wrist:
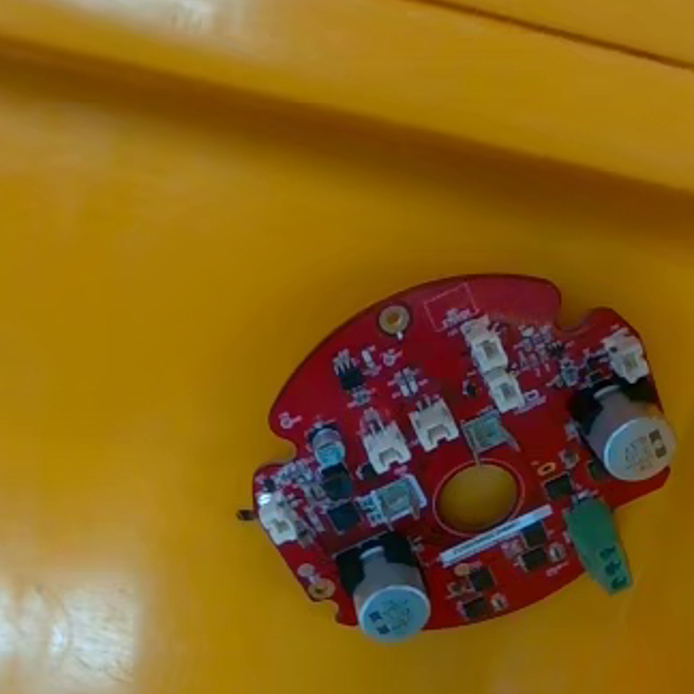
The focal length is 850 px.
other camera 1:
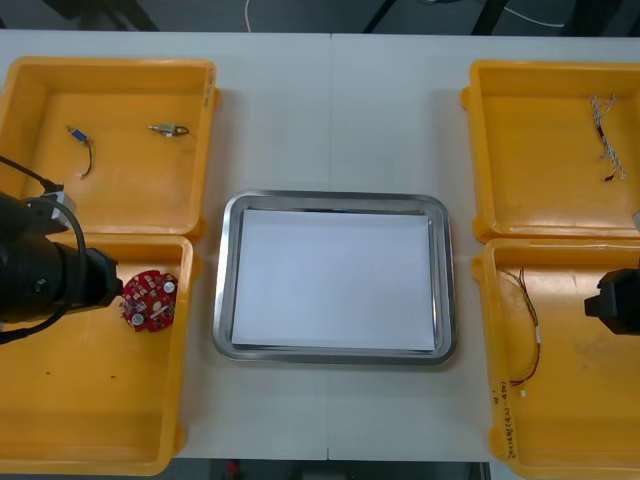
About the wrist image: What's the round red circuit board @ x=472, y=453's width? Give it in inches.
3.5 in
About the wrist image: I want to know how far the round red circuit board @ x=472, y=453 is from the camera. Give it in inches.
7.3 in
